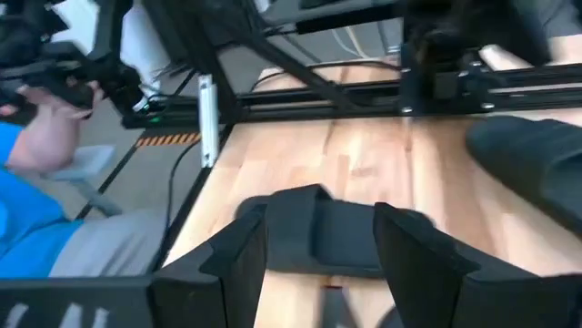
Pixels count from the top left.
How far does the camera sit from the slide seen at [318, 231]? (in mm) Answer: 327 mm.
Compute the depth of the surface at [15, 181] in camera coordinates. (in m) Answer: 0.648 m.
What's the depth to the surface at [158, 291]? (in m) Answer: 0.035 m.
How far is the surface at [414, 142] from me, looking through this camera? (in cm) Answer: 42.4 cm.
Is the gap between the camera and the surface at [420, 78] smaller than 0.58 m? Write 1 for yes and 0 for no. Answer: 1
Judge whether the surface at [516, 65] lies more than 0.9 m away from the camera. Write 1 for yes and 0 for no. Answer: 0
